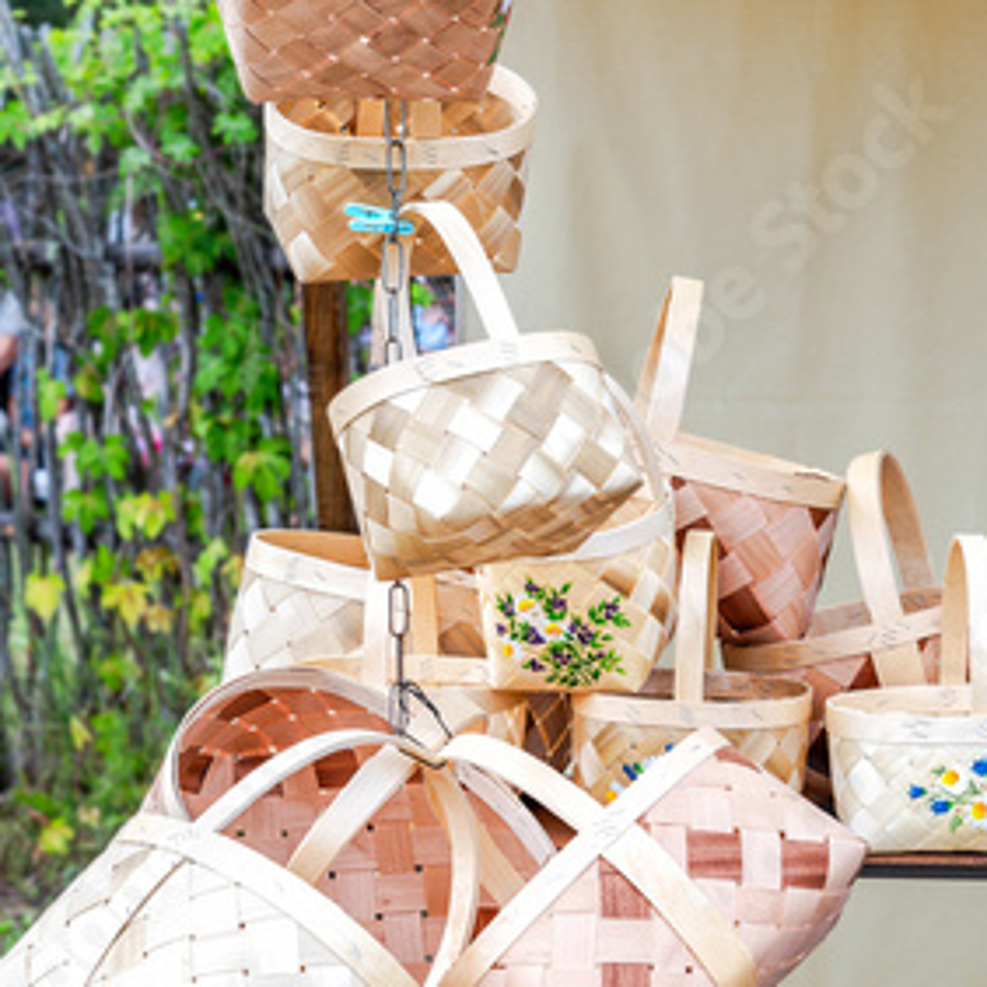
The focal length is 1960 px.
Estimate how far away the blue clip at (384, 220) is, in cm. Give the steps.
Edge pixels: (345, 215), (415, 227)
True size ≈ 5.6 cm
Size in pixels = √((415 - 345)² + (227 - 215)²) = 71 px
Distance from the camera = focal length × true size / size in pixels = 1960 × 5.6 / 71 = 154.6 cm
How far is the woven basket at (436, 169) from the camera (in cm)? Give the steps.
Edge pixels: (263, 174), (526, 174)
True size ≈ 24.2 cm
Size in pixels = 526 - 263 = 263 px
Distance from the camera = focal length × true size / size in pixels = 1960 × 24.2 / 263 = 180.3 cm
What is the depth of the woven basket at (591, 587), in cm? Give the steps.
Edge pixels: (610, 378), (608, 690)
True size ≈ 28.8 cm
Size in pixels = √((610 - 608)² + (690 - 378)²) = 312 px
Distance from the camera = focal length × true size / size in pixels = 1960 × 28.8 / 312 = 180.9 cm
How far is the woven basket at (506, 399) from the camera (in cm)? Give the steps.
Edge pixels: (438, 202), (438, 573)
True size ≈ 25.7 cm
Size in pixels = 573 - 202 = 371 px
Distance from the camera = focal length × true size / size in pixels = 1960 × 25.7 / 371 = 135.8 cm
